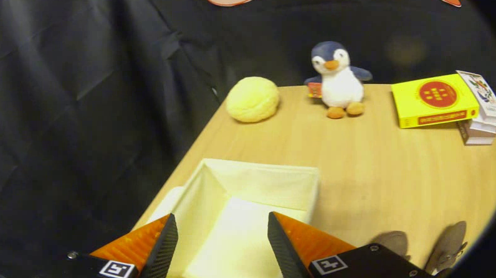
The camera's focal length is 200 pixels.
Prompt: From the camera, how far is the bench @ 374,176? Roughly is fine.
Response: Roughly 13 in.

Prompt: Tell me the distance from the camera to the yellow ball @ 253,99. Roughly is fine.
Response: Roughly 22 in.

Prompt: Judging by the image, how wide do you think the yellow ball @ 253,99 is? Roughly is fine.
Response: Roughly 6 in.

